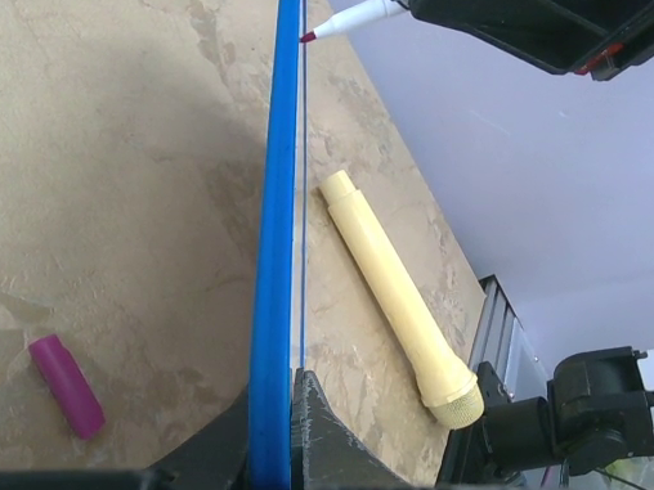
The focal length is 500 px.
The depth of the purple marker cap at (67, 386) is 19 cm.
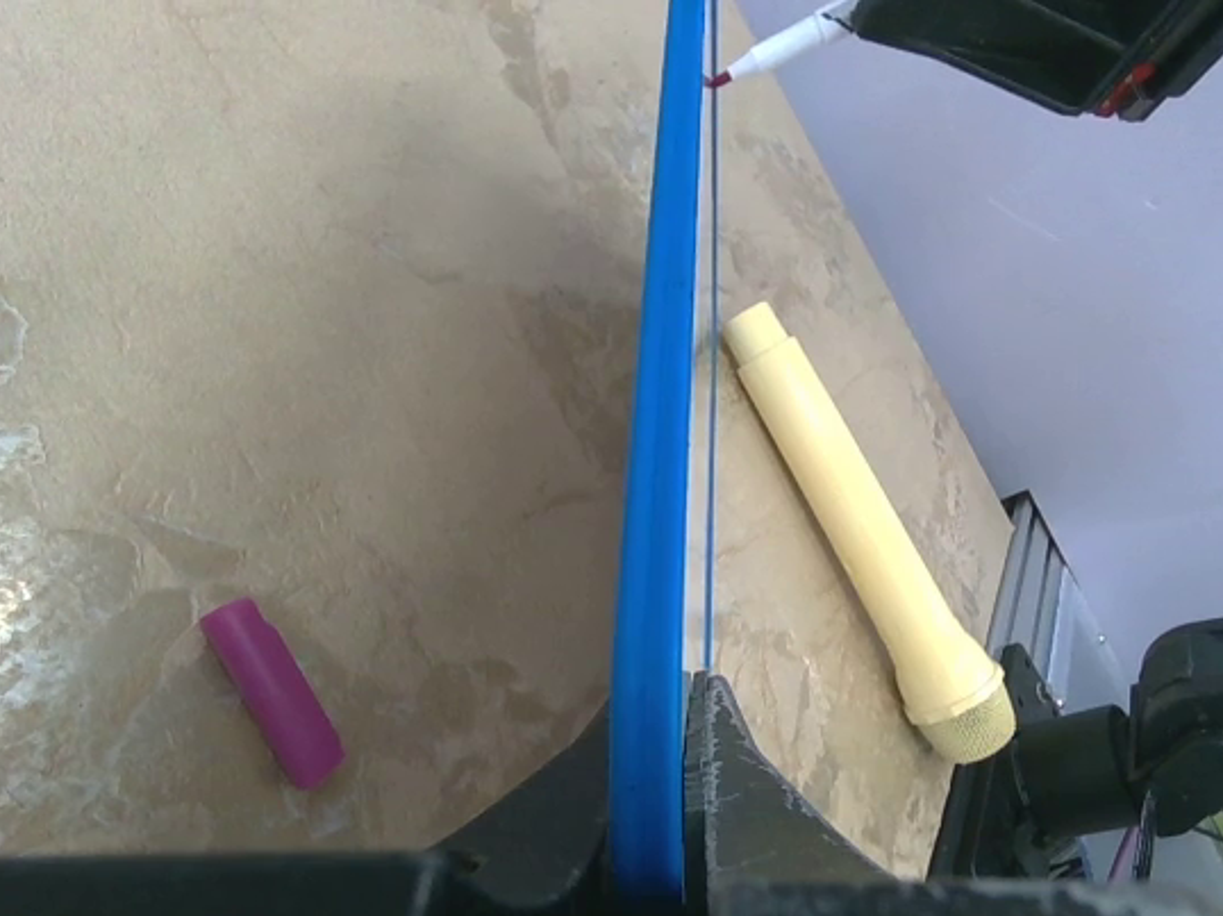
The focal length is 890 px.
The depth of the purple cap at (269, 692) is 18 cm.
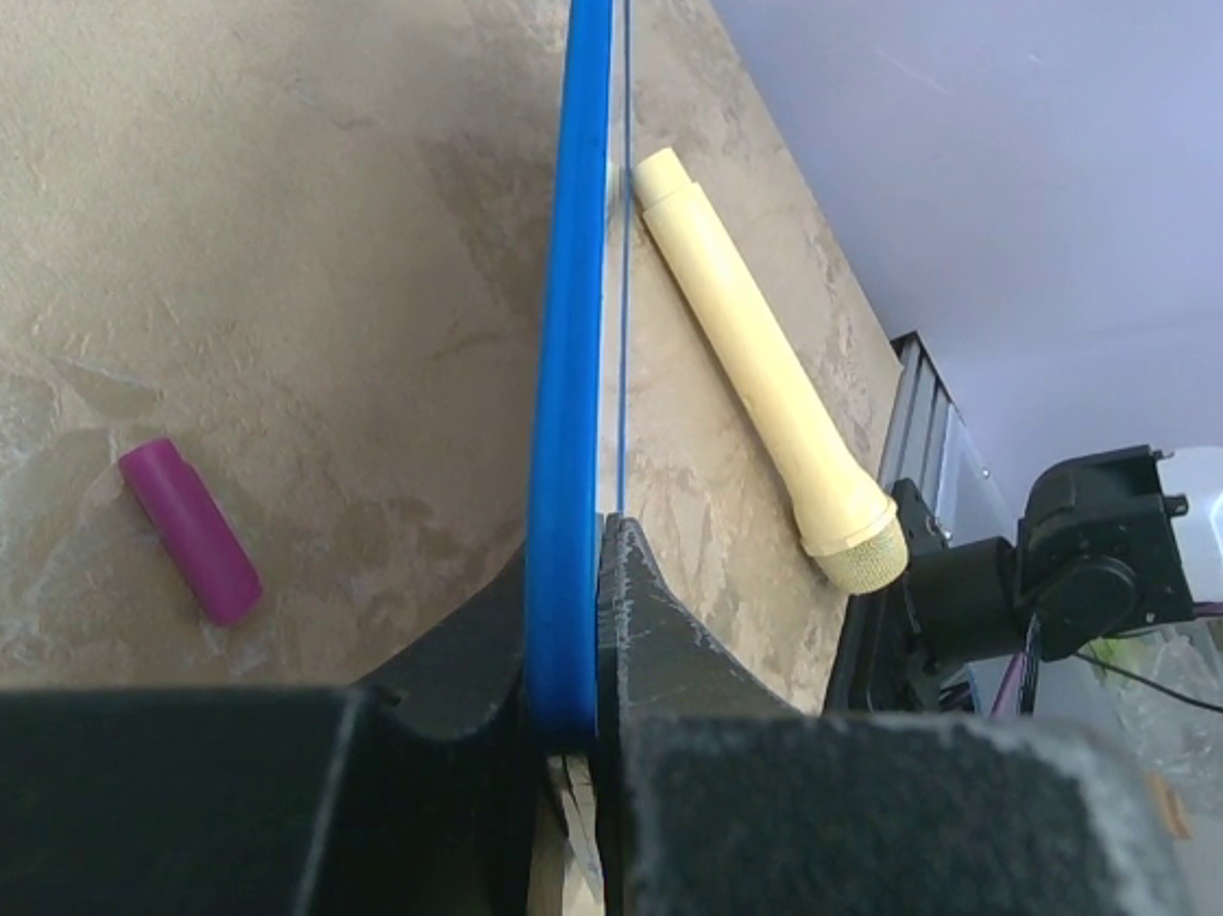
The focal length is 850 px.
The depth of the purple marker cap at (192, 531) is 18 cm.
